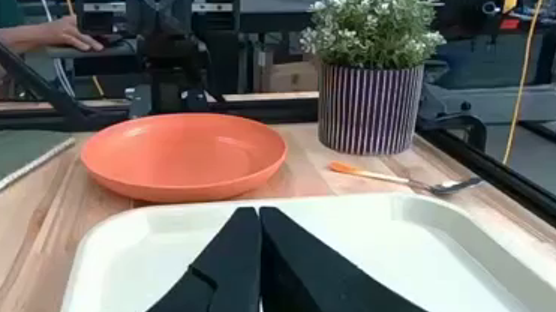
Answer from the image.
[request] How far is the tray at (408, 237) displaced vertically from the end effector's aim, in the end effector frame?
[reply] 0.197 metres down
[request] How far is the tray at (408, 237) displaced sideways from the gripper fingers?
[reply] 0.179 metres to the right
